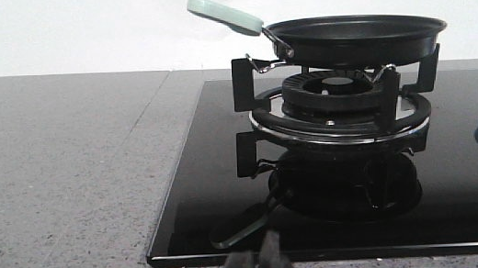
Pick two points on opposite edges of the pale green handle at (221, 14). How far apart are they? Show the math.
True span ≈ 6.5 cm
Opposite edges: (187, 1), (262, 31)
Span in pixels = sqrt((262 - 187)^2 + (31 - 1)^2) = 81 px
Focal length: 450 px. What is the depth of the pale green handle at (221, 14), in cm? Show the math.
Distance = focal length * true span / span in pixels = 450 * 6.5 / 81 = 36.1 cm
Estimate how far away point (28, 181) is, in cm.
35.5
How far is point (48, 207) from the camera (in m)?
0.313
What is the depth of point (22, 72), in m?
0.694
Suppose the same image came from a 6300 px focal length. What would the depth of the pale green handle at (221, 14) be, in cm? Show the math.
Distance = focal length * true span / span in pixels = 6300 * 6.5 / 81 = 505.6 cm
